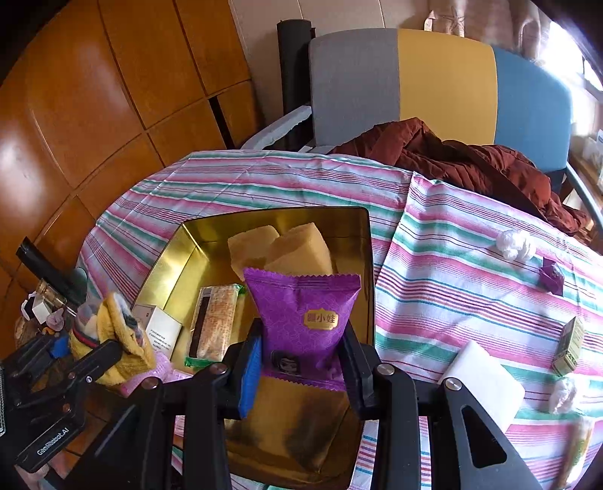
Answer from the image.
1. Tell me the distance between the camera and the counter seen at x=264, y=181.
Its depth is about 17.3 in.
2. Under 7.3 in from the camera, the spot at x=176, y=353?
no
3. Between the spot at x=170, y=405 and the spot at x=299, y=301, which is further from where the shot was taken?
Farther: the spot at x=299, y=301
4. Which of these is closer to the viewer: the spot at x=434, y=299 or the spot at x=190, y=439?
Closer: the spot at x=190, y=439
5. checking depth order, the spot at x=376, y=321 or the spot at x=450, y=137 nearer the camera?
The closer one is the spot at x=376, y=321.
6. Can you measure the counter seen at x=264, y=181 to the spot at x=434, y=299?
Looks like 14.6 in.
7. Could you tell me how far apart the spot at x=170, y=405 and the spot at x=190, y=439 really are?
~0.9 in
